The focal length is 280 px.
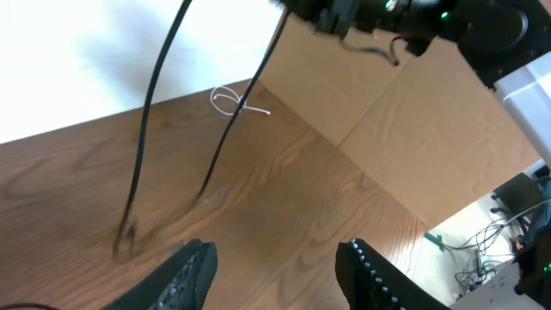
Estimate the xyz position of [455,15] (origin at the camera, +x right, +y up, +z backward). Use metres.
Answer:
(0.148, 0.117, -0.231)

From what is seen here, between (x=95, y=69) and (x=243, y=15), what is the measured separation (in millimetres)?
415

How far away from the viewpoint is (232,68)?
0.921m

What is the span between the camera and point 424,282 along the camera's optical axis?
1854 mm

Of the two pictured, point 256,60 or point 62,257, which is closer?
point 62,257

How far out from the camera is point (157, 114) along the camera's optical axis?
721 millimetres

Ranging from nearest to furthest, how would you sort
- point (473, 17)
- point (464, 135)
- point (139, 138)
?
point (473, 17) → point (139, 138) → point (464, 135)

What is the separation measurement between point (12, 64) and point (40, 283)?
1.092 ft

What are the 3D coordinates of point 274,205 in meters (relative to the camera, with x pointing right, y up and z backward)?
(-0.008, -0.123, -0.691)

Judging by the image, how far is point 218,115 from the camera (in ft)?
2.713

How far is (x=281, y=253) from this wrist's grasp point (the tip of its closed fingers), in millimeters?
542

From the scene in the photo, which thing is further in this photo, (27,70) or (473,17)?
(27,70)

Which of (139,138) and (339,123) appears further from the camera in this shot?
(339,123)

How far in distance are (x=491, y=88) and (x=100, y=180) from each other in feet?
2.014

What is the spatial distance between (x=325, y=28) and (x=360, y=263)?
0.648 feet

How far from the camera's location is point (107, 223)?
489 millimetres

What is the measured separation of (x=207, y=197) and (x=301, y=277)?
10.44 inches

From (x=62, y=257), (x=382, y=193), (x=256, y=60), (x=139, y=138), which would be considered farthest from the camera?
(x=256, y=60)

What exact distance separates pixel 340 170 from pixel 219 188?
436 millimetres

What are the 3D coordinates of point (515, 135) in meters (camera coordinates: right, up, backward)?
(0.610, 0.051, -0.710)

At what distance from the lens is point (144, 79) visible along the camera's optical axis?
2.158 feet

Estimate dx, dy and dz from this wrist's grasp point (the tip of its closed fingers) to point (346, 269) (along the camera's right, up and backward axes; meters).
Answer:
(0.025, -0.005, -0.001)

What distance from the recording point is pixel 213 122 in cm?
79.8

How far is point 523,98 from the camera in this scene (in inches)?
9.21

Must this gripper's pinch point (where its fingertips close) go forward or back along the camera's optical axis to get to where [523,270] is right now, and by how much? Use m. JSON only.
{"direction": "forward", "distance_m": 0.205}

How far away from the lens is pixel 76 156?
548mm

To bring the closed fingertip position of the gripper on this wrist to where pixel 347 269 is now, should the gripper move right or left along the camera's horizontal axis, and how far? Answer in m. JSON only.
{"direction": "right", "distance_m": 0.025}
